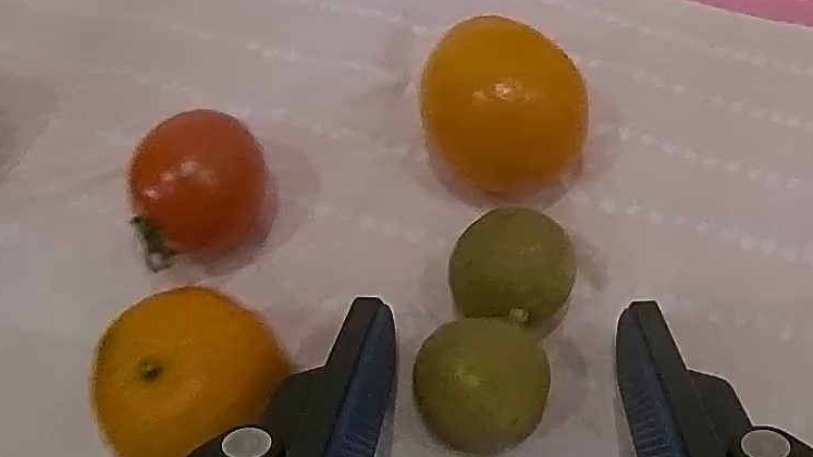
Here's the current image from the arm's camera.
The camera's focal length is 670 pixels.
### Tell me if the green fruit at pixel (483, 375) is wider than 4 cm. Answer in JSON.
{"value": false}

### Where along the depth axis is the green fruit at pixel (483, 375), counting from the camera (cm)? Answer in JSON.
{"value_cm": 10.3}

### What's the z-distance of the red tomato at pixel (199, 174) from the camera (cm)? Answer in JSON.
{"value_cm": 12.3}

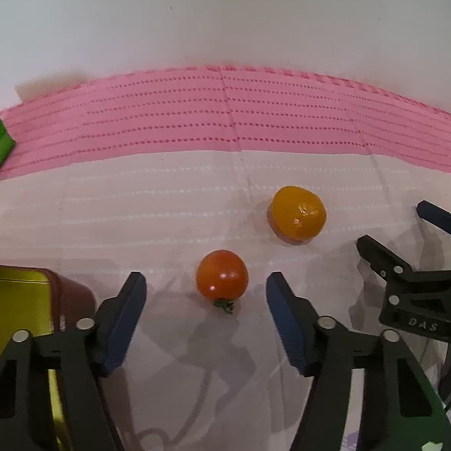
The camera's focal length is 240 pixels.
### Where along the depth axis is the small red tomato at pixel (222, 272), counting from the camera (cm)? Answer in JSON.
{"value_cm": 12.7}

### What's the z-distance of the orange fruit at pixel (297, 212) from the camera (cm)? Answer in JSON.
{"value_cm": 14.3}

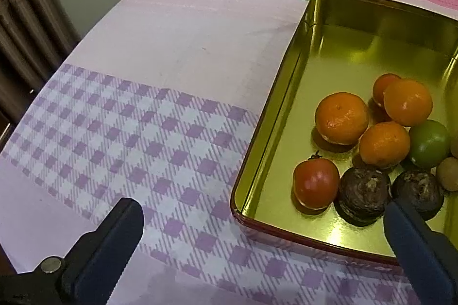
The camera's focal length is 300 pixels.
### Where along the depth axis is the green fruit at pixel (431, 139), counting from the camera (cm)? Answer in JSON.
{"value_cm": 19.3}

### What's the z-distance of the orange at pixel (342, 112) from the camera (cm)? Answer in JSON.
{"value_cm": 21.0}

